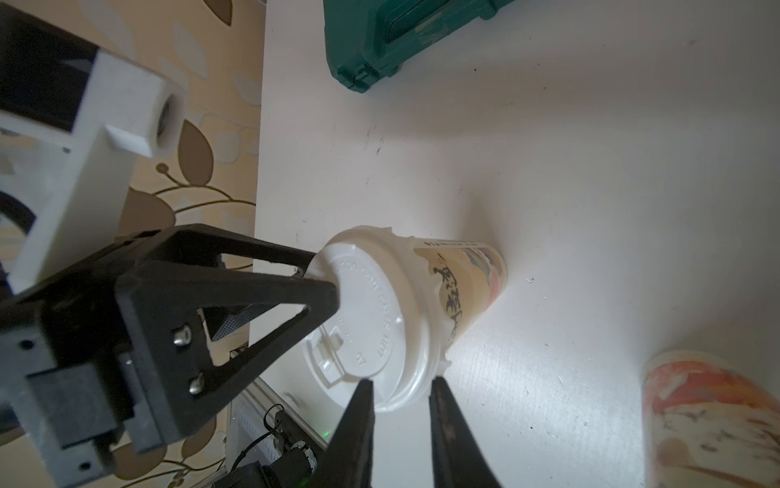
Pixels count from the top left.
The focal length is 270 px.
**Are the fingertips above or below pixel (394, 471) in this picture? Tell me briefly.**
The fingertips appear above pixel (394, 471) in the picture.

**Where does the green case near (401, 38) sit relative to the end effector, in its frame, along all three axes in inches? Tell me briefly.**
About 0.1 inches to the right, 5.3 inches up and 11.1 inches forward.

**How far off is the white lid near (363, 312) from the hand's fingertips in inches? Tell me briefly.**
Around 1.9 inches, I'd say.

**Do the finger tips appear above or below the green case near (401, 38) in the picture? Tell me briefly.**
In the picture, the finger tips are below the green case near (401, 38).

